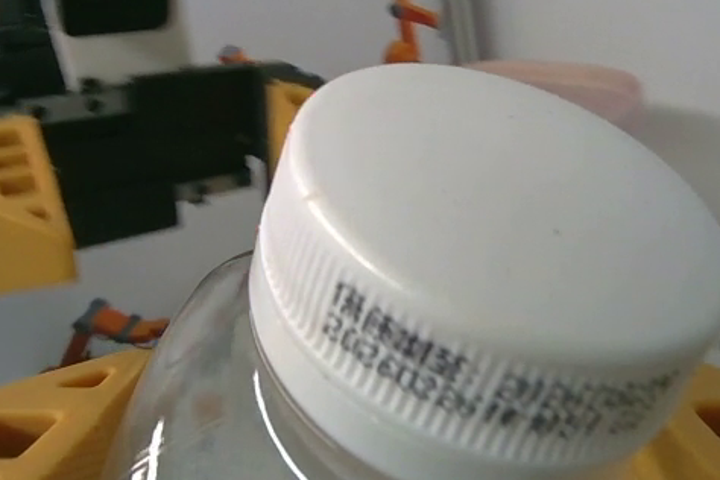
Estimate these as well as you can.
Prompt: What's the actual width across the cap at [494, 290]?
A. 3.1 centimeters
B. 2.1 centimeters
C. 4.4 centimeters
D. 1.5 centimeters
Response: C. 4.4 centimeters

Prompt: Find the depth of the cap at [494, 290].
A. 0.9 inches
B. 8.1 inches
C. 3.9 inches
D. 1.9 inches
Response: D. 1.9 inches

